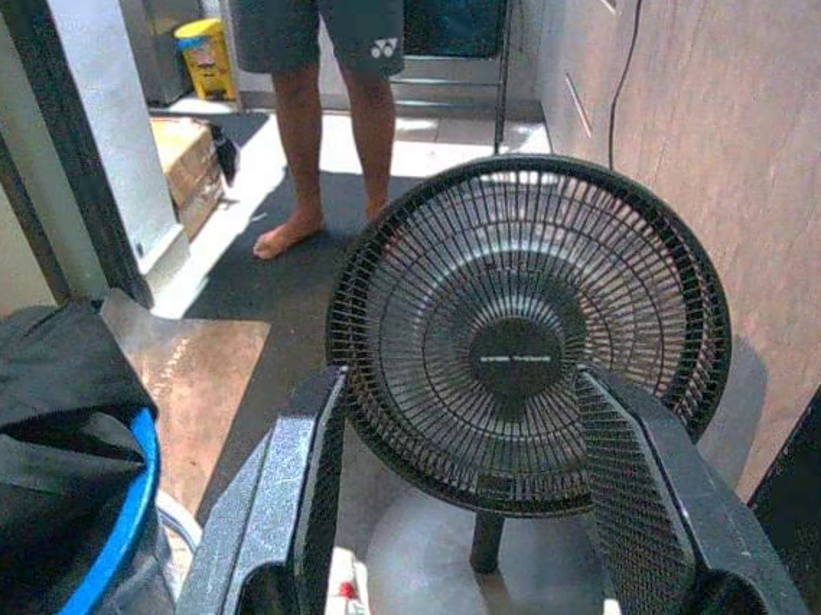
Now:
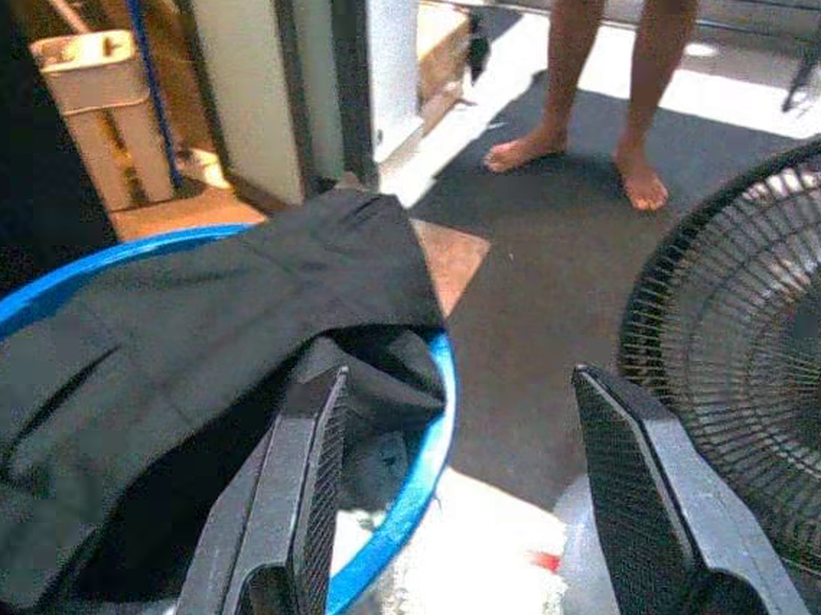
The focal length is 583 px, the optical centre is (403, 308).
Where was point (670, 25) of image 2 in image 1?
[376, 107]
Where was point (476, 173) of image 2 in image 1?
[247, 264]
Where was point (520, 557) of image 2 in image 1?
hidden
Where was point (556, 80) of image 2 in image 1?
[296, 168]
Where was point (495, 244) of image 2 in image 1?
[276, 324]
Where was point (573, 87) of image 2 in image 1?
[315, 171]
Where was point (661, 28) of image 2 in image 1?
[369, 110]
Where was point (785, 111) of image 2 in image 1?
hidden
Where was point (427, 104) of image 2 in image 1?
[186, 210]
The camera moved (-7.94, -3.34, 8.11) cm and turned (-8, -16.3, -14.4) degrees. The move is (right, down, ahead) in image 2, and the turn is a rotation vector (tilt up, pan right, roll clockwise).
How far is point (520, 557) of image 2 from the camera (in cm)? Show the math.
Match in image 1: hidden, so can't triangulate
Depth by eye ≈ 53.7 cm
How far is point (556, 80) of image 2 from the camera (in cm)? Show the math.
Match in image 1: (296, 168)
Lens distortion: small
With the camera's turn undone = (296, 168) rotated by (8, 16.3, 14.4) degrees = (511, 77)
Disparity in x = 511 - 556 = -45 px
Pixels from centre = 511 - 403 = 108 px
Depth = (focal length * move right - pixels from centre * move ahead) / disparity = (583 * (-7.94) - 108 * 8.11) / (-45) = (-4629.02 - 875.88) / (-45) = -5504.9 / (-45) = 122.3 cm
